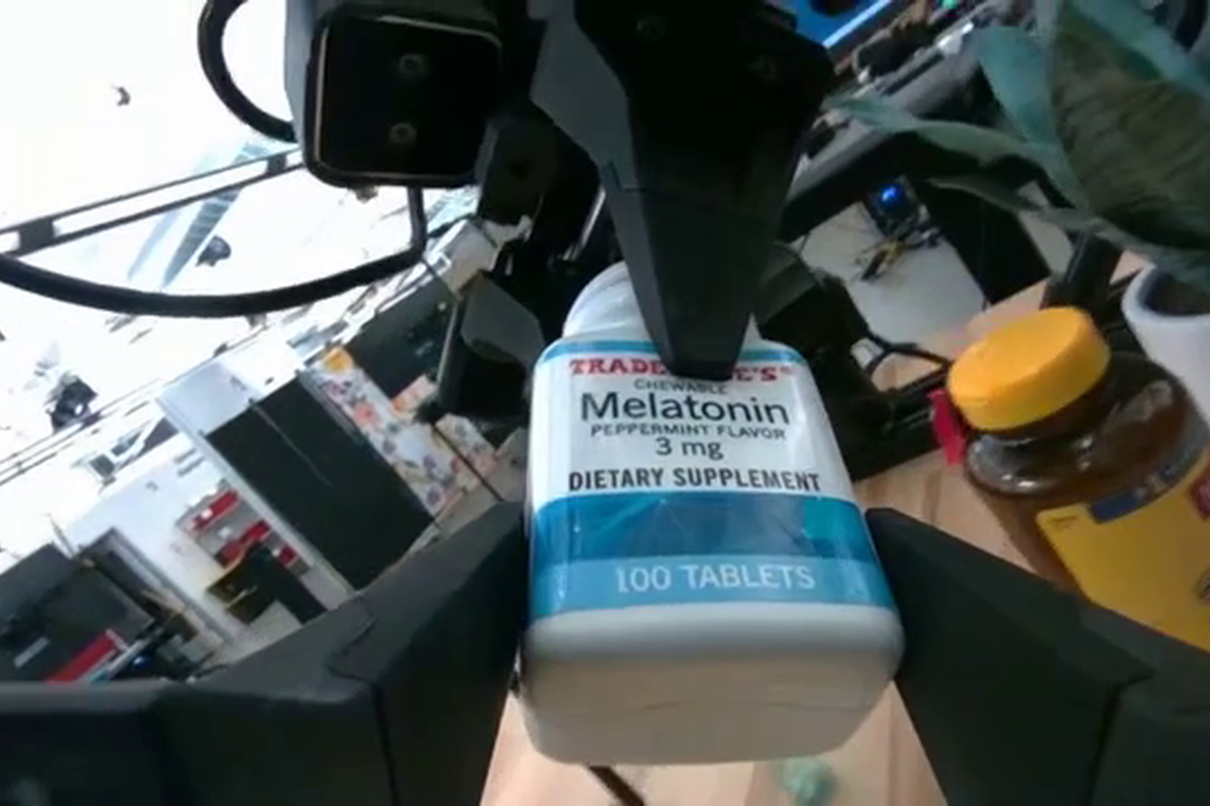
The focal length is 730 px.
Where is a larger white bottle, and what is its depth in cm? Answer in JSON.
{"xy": [711, 650], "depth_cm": 8.5}
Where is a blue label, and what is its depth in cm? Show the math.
Location: (633, 549)
Endpoints: (532, 556), (870, 545)
Apparent size = √((870 − 532)² + (556 − 545)²) = 338 px
Real size ≈ 4.5 cm
Depth = focal length × real size / apparent size = 730 × 4.5 / 338 = 9.7 cm
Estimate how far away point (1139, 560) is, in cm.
22.6
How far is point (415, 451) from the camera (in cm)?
528.1
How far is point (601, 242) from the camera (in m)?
0.20
